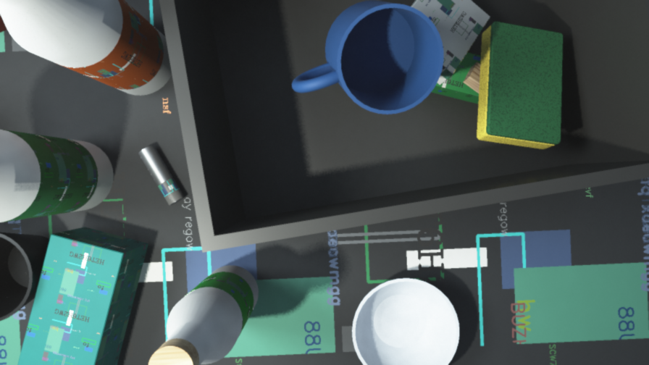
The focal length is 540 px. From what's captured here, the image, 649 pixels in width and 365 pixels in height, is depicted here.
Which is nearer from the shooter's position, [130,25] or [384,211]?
[384,211]

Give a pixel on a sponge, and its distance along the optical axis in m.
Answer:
(520,86), 0.498 m

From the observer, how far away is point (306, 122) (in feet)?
1.904

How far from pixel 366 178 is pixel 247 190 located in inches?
5.10

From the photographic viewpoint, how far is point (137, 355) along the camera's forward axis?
586mm

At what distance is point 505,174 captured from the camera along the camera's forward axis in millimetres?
581

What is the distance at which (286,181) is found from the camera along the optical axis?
0.581 metres

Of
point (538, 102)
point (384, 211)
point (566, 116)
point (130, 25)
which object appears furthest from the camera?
point (566, 116)

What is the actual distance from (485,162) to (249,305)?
29.1 cm

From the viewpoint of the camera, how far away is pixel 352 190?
58.1cm

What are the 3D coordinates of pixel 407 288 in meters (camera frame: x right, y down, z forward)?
(0.089, 0.113, 0.573)

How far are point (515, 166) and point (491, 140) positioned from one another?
93 millimetres

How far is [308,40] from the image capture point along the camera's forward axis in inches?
22.80

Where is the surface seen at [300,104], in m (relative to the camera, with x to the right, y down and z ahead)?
(-0.025, -0.084, 0.580)

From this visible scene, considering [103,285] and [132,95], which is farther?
[132,95]

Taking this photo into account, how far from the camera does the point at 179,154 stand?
22.98 inches

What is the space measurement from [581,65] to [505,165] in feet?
0.410

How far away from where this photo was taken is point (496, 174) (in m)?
0.581

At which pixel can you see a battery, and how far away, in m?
[161, 174], 0.566 m

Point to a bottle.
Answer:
(208, 319)

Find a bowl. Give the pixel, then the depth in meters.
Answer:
[405,325], 0.582 meters
